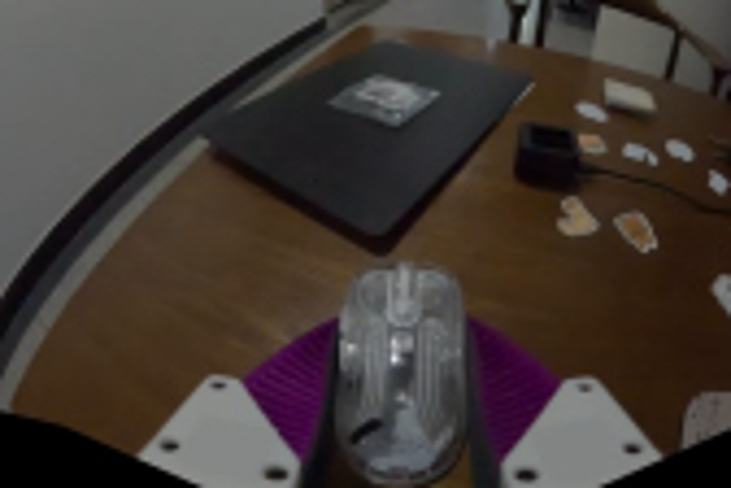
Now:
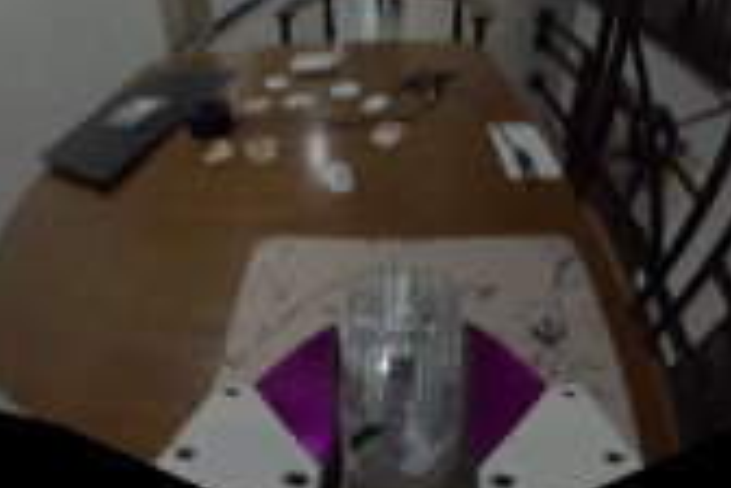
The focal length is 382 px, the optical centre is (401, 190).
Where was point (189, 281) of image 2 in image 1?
hidden
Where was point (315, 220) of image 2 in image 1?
[728, 364]
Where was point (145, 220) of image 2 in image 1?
hidden
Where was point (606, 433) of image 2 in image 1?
on the gripper
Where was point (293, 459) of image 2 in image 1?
on the gripper
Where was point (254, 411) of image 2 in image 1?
on the gripper
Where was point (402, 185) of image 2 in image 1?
out of view
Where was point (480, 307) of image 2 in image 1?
out of view
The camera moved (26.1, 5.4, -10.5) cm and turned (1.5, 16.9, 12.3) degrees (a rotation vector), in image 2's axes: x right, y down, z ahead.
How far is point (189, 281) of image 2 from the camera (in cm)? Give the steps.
In image 1: hidden, so can't triangulate
Estimated depth ≈ 26.3 cm
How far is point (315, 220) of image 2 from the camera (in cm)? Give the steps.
In image 1: (728, 364)
Lens distortion: too large to triangulate
Estimated depth ≈ 32.2 cm
